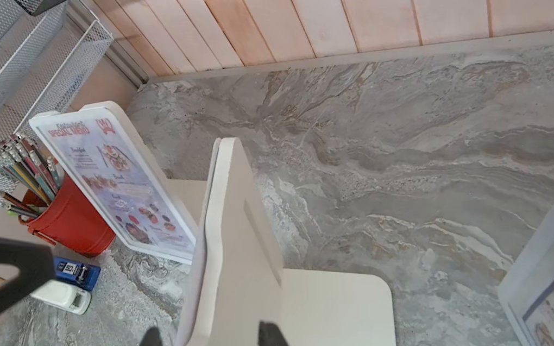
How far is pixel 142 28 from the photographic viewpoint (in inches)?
26.14

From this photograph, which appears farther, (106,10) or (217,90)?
(106,10)

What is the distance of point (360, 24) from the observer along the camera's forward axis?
49.3 cm

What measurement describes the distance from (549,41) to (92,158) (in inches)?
18.71

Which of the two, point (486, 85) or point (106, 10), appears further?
point (106, 10)

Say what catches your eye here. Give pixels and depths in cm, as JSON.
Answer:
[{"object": "red pencil pot", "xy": [69, 218], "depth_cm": 47.9}]

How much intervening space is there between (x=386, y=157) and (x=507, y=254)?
0.13 m

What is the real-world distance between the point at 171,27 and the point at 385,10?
0.37 m

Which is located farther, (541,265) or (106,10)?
(106,10)

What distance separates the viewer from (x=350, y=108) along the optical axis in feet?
1.51

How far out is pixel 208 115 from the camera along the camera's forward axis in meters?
0.59

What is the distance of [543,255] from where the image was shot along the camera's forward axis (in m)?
0.24

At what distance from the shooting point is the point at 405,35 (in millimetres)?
485

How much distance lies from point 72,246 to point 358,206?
414 mm

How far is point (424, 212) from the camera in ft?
1.19

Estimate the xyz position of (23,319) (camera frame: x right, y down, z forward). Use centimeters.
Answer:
(-41.4, 22.2, 55.0)

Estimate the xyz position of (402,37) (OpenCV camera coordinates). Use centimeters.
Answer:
(15.5, -16.4, 48.9)

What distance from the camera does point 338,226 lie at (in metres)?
0.39
